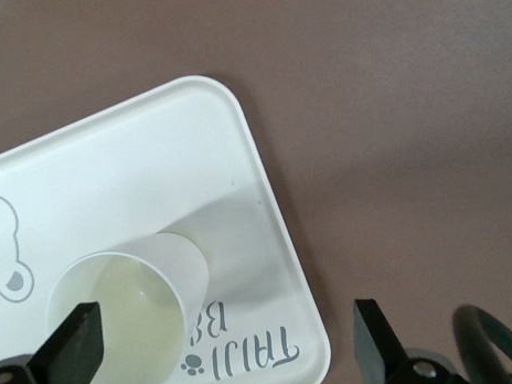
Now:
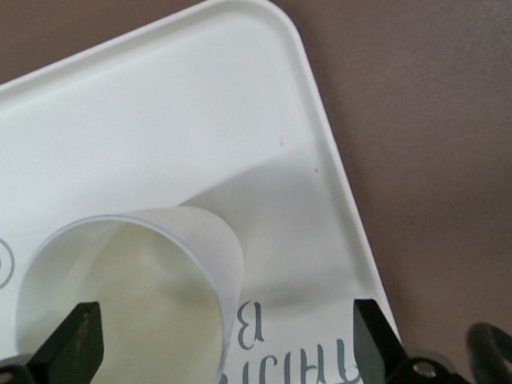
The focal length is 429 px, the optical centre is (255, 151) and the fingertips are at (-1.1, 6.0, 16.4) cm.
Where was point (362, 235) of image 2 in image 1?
[292, 251]
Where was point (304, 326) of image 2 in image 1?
[255, 318]
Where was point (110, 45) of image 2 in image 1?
[101, 115]
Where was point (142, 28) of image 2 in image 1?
[124, 102]
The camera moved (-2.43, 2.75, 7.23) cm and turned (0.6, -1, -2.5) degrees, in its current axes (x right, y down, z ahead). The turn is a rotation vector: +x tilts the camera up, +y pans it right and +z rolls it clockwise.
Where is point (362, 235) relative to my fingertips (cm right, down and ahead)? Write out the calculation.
In image 1: (292, 251)
Lens distortion: small
Without the rotation = (292, 251) rotated by (-0.6, 1, 2.5) degrees = (295, 258)
Disparity in x = 295 − 362 = -67 px
Pixels from centre = 295 − 255 = 40 px
Depth = (focal length × move right − pixels from centre × move ahead) / disparity = (429 × (-2.43) − 40 × 7.23) / (-67) = (-1042.47 − 289.2) / (-67) = -1331.67 / (-67) = 19.9 cm
Right of the camera = (x − centre x) × depth / focal length = (362 − 255) × 19.9 / 429 = 5.0 cm
Down from the camera = (y − centre y) × depth / focal length = (235 − 151) × 19.9 / 429 = 3.9 cm
Offset = (right, down, depth) − fingertips = (5.0, 3.9, 19.9) − (-1.1, 6.0, 16.4) = (6.1, -2.1, 3.5) cm
Would the fingertips close on that exact spot? no
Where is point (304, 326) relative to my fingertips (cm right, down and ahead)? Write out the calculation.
In image 1: (255, 318)
Lens distortion: small
Without the rotation = (255, 318) rotated by (-0.6, 1, 2.5) degrees = (255, 323)
Disparity in x = 255 − 304 = -49 px
Pixels from centre = 255 − 255 = 0 px
Depth = (focal length × move right − pixels from centre × move ahead) / disparity = (429 × (-2.43) − 0 × 7.23) / (-49) = (-1042.47 − 0) / (-49) = -1042.47 / (-49) = 21.3 cm
Right of the camera = (x − centre x) × depth / focal length = (304 − 255) × 21.3 / 429 = 2.4 cm
Down from the camera = (y − centre y) × depth / focal length = (326 − 151) × 21.3 / 429 = 8.7 cm
Offset = (right, down, depth) − fingertips = (2.4, 8.7, 21.3) − (-1.1, 6.0, 16.4) = (3.5, 2.7, 4.9) cm
Would the fingertips close on that exact spot? no
